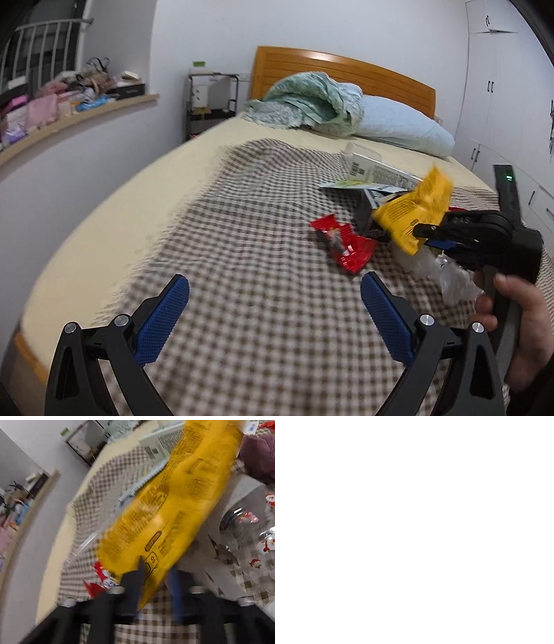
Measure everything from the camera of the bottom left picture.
In the actual world, the crinkly yellow plastic wrapper located at x=179, y=493 is how far from the point at x=130, y=628, in metres? Answer in JSON. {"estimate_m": 0.163}
Distance from camera: which is greater, the crinkly yellow plastic wrapper located at x=179, y=493 or the point at x=148, y=629? Answer in JSON. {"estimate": "point at x=148, y=629"}
In this picture, how far from the camera is the point at x=218, y=426, in metres? Answer in JSON. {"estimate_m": 0.092}
Can you tell me whether the point at x=162, y=610 or the point at x=49, y=602 is closer to the camera? Answer in JSON. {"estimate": "point at x=162, y=610"}
From this vantage point, how far off is the point at x=92, y=566, in metres? Answer in JSON. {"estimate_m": 0.291}
Roughly how far is the point at x=148, y=629 from the point at x=49, y=602 in the actual scene, in metres? Answer in JSON. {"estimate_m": 0.353}
camera to the point at x=80, y=462 distance pls
Give it in metres. Answer in JSON. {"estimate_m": 1.575}
